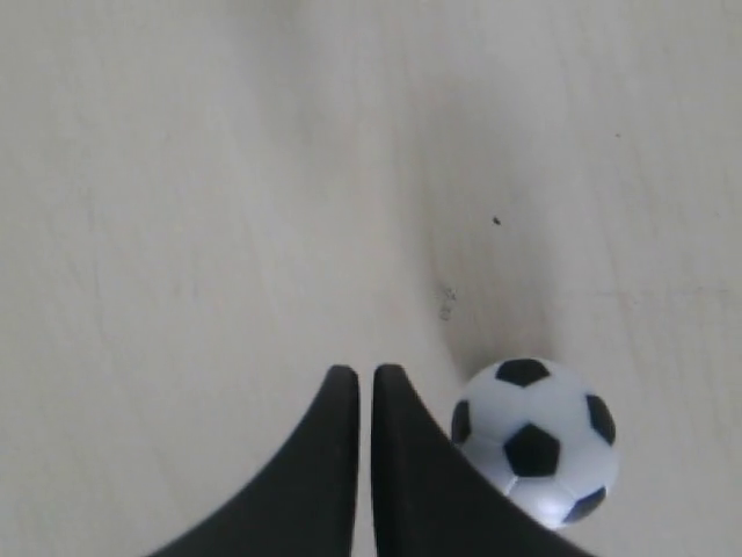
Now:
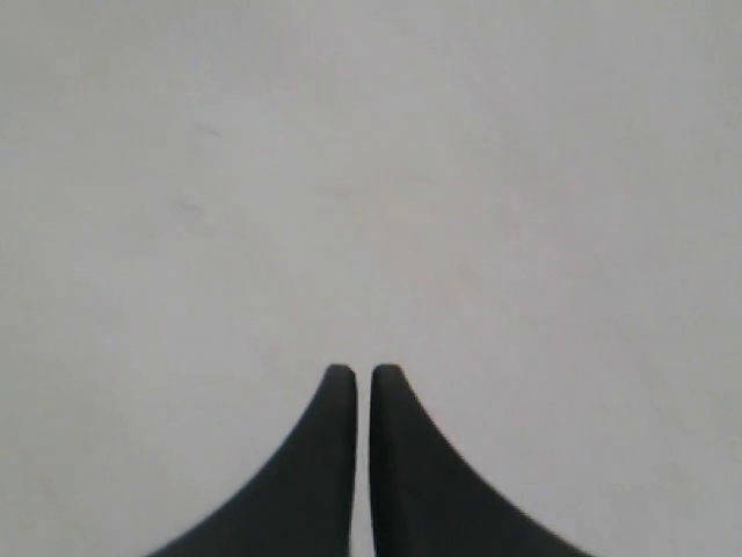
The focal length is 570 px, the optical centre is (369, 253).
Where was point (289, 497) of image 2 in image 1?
on the gripper
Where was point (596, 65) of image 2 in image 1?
out of view
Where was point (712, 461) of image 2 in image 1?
out of view
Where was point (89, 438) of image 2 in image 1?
hidden
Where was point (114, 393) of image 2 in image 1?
hidden
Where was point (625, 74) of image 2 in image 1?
out of view
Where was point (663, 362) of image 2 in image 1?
out of view
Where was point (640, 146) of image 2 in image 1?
out of view
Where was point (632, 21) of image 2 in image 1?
out of view
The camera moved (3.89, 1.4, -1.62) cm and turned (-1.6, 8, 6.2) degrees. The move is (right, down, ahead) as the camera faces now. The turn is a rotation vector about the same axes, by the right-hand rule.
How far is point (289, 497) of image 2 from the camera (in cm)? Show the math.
Same point in image 1: it moves with the camera, so can't triangulate
Estimated depth ≈ 7.1 cm
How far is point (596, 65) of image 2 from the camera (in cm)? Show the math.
Same point in image 1: out of view, so can't triangulate
Estimated depth ≈ 15.6 cm
